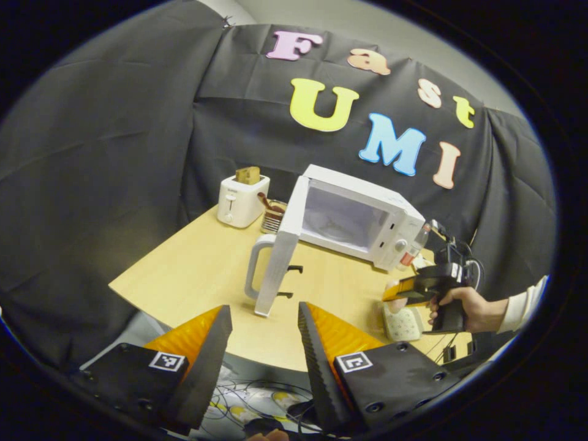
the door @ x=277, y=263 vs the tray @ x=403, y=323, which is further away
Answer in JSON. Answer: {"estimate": "tray"}
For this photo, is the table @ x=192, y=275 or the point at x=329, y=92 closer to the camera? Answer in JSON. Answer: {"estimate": "table @ x=192, y=275"}
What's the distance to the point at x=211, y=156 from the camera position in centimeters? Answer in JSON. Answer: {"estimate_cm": 93.3}
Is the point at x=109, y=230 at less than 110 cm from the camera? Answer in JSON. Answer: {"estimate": true}
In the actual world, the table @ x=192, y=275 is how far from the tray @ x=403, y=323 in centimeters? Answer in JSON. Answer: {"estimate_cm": 62.3}
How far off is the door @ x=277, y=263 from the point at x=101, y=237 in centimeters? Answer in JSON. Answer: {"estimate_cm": 75.1}
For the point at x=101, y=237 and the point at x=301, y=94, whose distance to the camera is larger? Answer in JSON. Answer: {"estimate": "point at x=301, y=94"}
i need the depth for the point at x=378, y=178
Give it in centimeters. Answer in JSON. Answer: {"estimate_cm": 104.5}
